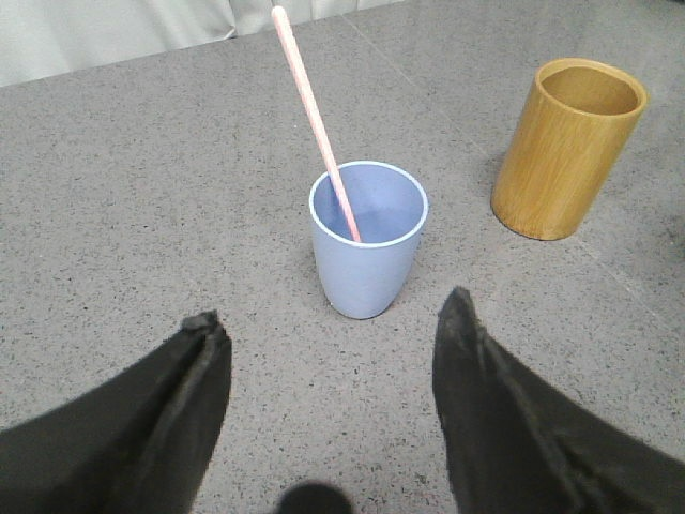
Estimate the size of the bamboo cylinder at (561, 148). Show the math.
Real size ≈ 14.9 cm
Opposite edges: (519, 233), (603, 64)
Size in the image = √((603 − 519)² + (233 − 64)²) = 189 px
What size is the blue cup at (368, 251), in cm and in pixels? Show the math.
Real size ≈ 11.7 cm
Opposite edges: (368, 161), (368, 317)
Size in the image = 317 − 161 = 156 px
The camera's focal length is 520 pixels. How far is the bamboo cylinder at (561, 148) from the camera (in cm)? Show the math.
Distance from the camera = focal length × real size ÷ size in the image = 520 × 14.9 ÷ 189 = 41.0 cm
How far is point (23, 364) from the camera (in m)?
0.37
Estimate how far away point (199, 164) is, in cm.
51.9
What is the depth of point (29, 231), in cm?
45.6
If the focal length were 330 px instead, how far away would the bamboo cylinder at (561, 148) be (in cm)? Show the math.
Distance from the camera = focal length × real size ÷ size in the image = 330 × 14.9 ÷ 189 = 26.0 cm
